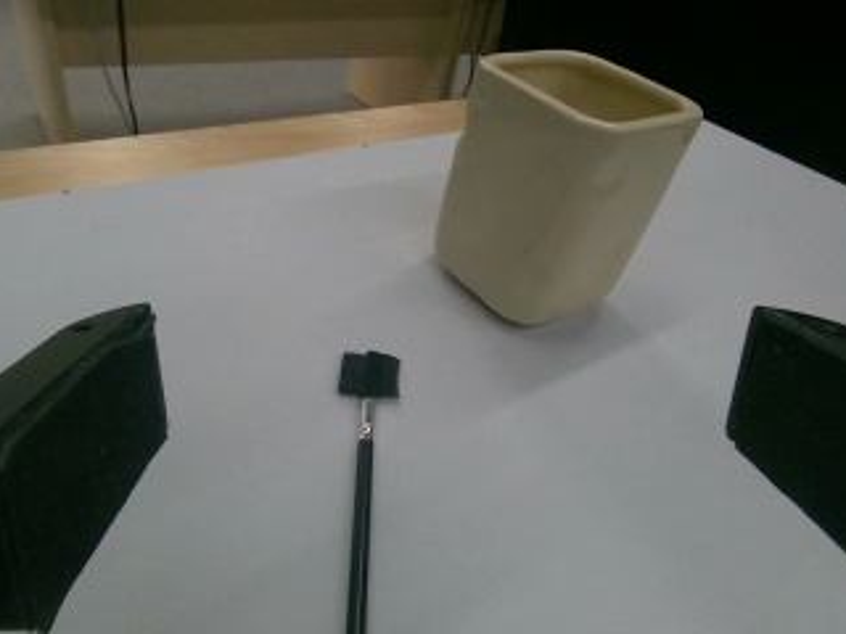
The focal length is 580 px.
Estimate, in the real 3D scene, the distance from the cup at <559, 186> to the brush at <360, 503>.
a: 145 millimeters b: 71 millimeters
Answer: a
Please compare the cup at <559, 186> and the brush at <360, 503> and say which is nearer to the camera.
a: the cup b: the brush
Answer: b
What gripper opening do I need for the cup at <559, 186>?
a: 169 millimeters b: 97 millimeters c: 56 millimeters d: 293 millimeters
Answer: b
